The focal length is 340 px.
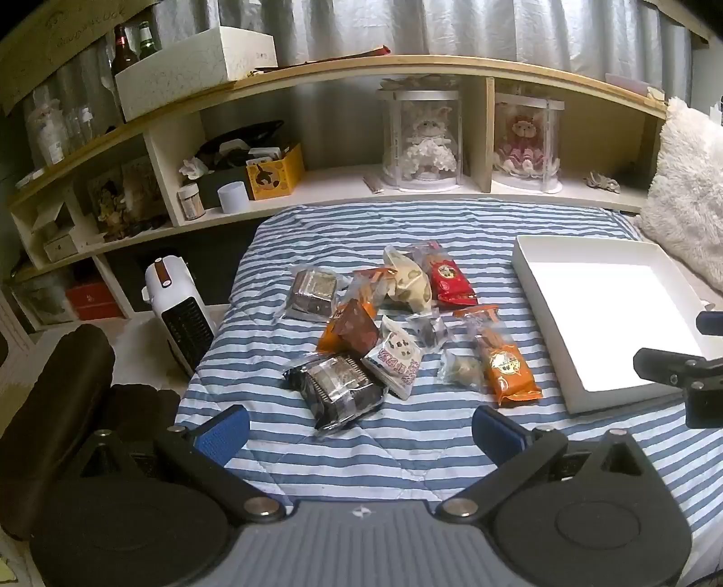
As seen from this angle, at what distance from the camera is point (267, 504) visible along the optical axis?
60 mm

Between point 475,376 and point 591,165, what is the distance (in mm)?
892

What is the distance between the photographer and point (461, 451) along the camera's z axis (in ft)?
0.953

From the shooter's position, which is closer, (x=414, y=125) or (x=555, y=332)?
(x=555, y=332)

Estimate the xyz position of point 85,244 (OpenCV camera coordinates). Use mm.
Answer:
(-838, -258, 750)

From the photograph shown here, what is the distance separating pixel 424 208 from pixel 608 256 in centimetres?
35.2

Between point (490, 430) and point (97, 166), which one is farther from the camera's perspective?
point (97, 166)

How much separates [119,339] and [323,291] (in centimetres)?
80.6

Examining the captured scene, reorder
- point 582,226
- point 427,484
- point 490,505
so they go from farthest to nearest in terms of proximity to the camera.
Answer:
point 582,226 → point 427,484 → point 490,505

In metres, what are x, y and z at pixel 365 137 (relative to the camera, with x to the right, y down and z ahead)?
(0.014, -0.521, 0.811)

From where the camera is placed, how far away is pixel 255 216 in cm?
68.1

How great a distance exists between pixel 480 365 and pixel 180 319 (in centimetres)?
51.2

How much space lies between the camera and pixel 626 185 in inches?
26.73

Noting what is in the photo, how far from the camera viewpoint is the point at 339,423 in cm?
30.5

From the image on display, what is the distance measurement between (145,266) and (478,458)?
923 millimetres

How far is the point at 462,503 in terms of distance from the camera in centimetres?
6.0

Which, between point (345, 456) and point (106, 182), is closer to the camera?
point (345, 456)

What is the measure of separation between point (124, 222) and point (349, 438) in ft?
2.905

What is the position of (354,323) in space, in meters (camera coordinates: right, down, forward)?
(-0.006, -0.006, 0.344)

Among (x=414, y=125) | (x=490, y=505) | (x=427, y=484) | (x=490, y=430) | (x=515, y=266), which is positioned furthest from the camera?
(x=414, y=125)

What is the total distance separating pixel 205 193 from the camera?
0.691 meters

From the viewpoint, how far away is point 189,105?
49.2 cm

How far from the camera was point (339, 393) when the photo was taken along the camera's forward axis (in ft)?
1.012
